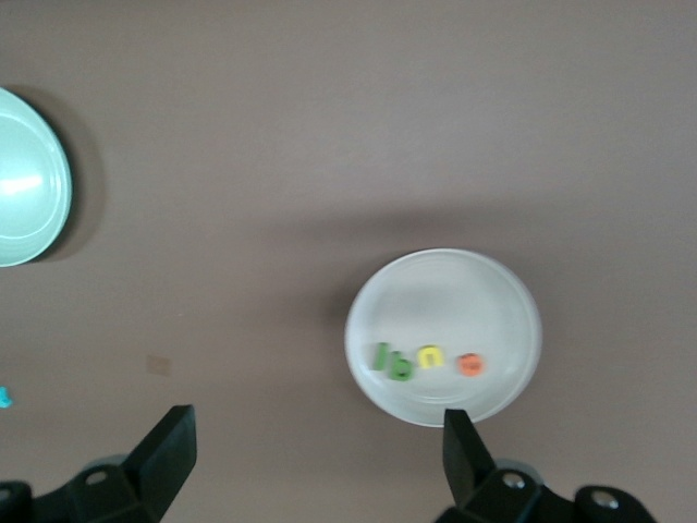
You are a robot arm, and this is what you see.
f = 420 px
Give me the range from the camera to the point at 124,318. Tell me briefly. The point at 124,318 is at a depth of 0.504 metres.
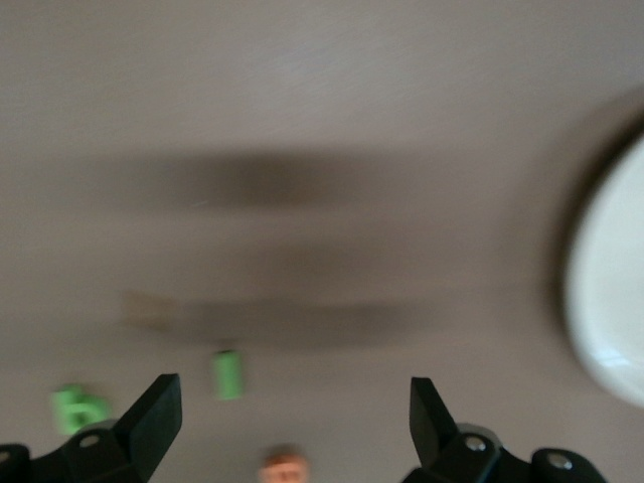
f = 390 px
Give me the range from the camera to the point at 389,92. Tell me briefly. The point at 389,92 is at a depth of 0.200 metres.
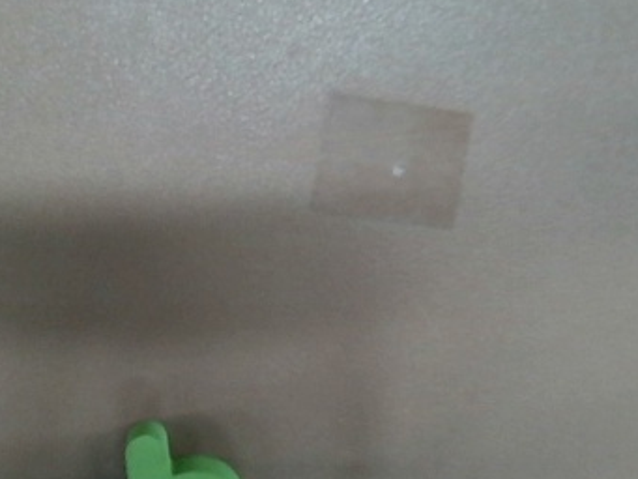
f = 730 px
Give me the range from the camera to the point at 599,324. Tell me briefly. The point at 599,324 is at a depth of 0.164 metres.
